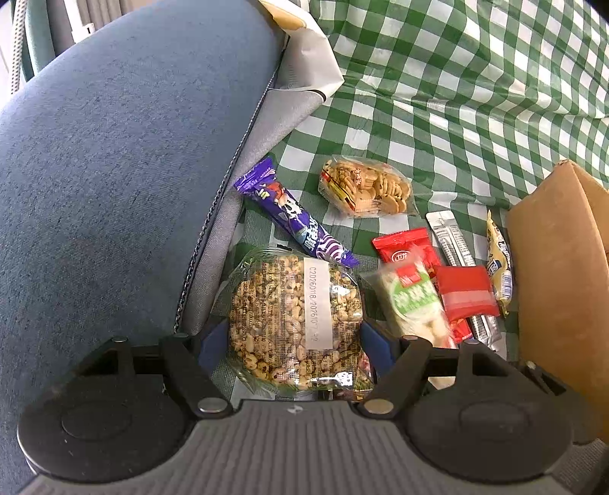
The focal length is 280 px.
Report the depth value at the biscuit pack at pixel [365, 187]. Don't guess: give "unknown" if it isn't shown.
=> Around 25.9 centimetres.
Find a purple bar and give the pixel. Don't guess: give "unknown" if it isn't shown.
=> [293, 217]
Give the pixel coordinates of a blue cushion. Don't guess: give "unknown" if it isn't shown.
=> [114, 171]
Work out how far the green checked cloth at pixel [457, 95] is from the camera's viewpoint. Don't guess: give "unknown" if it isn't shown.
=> The camera is 36.5 centimetres from the green checked cloth at pixel [457, 95].
